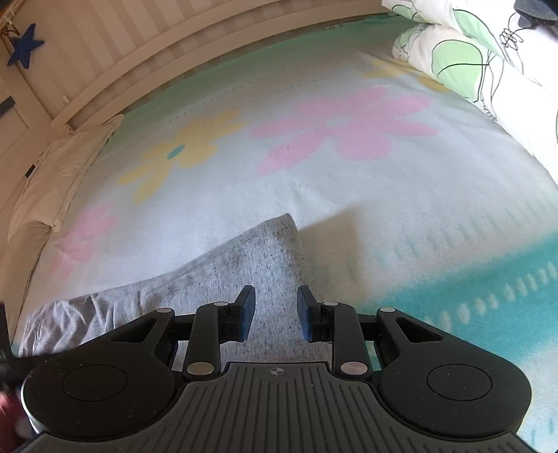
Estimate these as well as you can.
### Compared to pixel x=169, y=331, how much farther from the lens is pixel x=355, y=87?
approximately 346 millimetres

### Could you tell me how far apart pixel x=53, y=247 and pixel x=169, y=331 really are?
approximately 711 millimetres

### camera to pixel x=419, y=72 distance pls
approximately 387 millimetres

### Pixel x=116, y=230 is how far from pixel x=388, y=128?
approximately 487 millimetres

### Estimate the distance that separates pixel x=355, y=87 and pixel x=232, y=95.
approximately 326 millimetres

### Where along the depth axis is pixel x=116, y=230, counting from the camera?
approximately 425 millimetres

